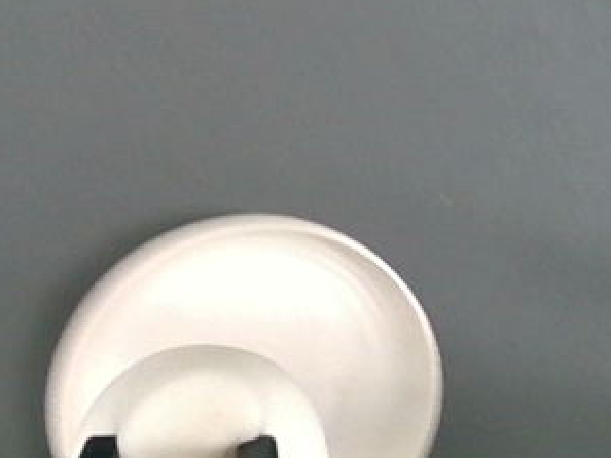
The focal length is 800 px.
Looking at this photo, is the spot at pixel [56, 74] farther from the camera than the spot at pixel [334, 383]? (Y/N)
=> N
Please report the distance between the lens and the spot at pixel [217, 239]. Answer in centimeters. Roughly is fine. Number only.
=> 39
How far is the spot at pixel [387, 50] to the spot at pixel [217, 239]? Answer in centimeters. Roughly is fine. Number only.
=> 13
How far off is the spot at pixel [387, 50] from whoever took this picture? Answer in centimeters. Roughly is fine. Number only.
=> 40
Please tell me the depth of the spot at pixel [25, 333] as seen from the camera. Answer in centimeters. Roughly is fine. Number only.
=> 40
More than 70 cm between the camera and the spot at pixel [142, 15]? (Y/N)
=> N
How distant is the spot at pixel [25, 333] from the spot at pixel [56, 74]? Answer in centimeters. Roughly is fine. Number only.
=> 13
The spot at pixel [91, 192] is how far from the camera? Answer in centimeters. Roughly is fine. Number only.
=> 39
